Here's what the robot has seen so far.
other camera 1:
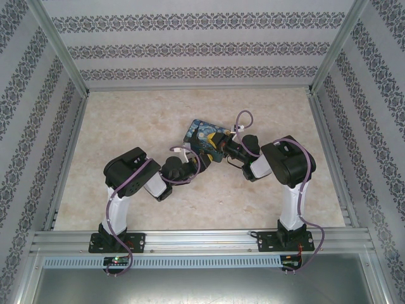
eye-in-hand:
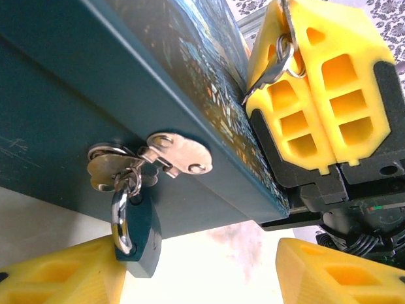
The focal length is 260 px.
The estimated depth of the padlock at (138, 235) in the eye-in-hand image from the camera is 8.4 centimeters.
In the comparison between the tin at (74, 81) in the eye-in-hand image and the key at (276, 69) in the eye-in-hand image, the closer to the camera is the tin.
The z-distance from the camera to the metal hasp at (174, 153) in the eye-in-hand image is 6.7 centimeters.
